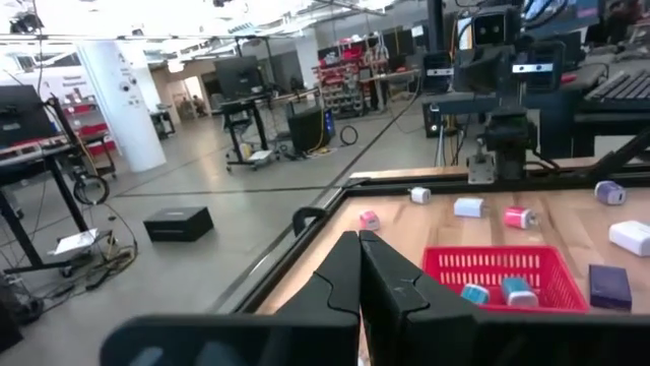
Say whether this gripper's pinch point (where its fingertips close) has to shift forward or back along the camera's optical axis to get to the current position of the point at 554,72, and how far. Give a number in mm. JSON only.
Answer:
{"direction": "forward", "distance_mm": 306}

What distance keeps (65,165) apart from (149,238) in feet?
3.40

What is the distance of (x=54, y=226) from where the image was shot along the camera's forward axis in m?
3.63

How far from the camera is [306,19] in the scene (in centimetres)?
513.9

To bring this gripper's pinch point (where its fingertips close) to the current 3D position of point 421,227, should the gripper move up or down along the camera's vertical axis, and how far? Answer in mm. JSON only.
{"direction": "down", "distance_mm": 58}

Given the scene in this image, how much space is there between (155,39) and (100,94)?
3.974ft

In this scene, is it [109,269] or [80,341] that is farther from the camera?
[109,269]

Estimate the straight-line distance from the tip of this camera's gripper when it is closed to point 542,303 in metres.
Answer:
0.39

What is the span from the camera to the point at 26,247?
8.528 feet

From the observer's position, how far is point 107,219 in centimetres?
353.6

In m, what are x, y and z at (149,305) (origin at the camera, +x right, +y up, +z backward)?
(-1.096, -0.734, -2.005)

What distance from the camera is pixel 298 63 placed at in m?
5.31

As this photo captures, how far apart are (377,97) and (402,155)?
2.09 metres

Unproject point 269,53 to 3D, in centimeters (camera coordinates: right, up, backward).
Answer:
(-90.8, 206.3, -510.1)

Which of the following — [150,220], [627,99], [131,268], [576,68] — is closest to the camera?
[627,99]

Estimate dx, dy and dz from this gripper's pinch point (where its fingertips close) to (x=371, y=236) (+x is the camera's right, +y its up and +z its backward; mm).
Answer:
(3, 4, 9)

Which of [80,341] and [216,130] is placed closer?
[80,341]

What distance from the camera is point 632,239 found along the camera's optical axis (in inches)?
16.94

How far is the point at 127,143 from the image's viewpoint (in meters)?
4.95

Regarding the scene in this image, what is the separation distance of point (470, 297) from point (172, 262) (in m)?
2.52

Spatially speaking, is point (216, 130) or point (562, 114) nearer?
point (562, 114)

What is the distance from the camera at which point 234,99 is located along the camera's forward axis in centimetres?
380.4

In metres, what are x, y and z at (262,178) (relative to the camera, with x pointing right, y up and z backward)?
(-0.786, 0.092, -3.958)

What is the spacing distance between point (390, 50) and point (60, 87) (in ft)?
16.21

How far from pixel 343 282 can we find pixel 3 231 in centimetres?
489.5

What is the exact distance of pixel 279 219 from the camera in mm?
2812

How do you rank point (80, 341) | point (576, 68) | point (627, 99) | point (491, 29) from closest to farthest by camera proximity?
1. point (491, 29)
2. point (627, 99)
3. point (576, 68)
4. point (80, 341)
